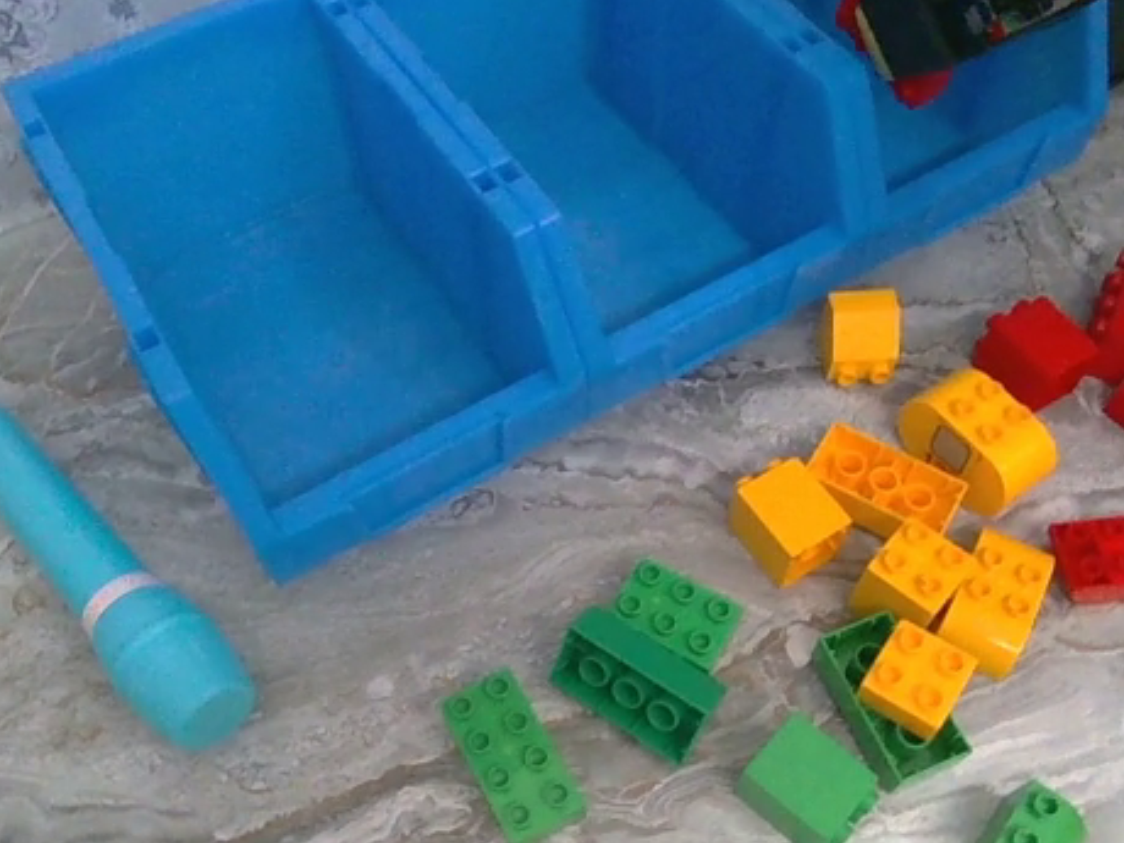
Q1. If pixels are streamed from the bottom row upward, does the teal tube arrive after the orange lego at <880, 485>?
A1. no

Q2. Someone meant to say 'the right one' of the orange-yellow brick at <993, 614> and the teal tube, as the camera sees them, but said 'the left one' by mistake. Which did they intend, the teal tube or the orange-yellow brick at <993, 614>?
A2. the orange-yellow brick

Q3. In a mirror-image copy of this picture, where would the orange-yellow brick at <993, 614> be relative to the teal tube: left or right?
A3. left

